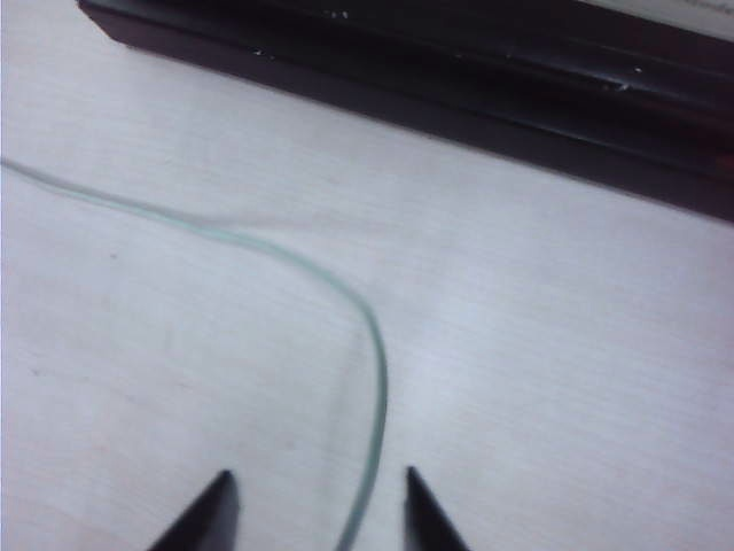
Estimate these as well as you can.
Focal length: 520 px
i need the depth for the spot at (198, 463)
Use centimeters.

21.3

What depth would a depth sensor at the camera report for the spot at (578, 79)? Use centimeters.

15.3

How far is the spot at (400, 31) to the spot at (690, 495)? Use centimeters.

18.7

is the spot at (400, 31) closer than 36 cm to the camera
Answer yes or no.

yes

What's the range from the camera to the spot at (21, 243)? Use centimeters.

22.3

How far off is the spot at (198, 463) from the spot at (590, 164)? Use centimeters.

18.8

